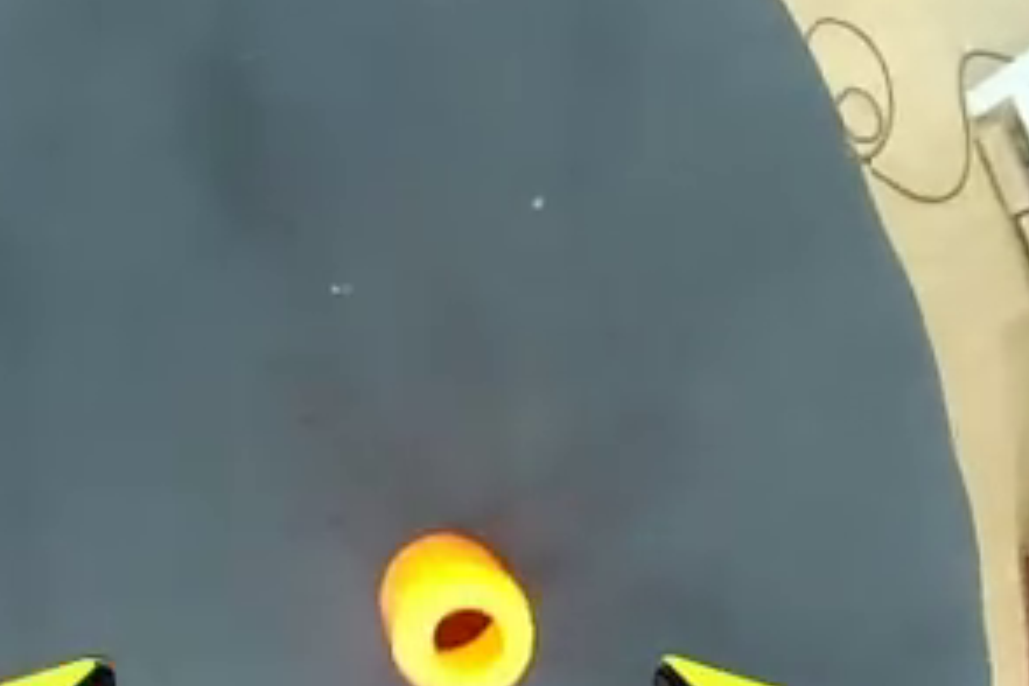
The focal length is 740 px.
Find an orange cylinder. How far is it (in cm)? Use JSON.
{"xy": [456, 610], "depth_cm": 14.7}
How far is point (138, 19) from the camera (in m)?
0.20
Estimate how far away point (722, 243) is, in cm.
19.3
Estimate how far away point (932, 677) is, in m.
0.18
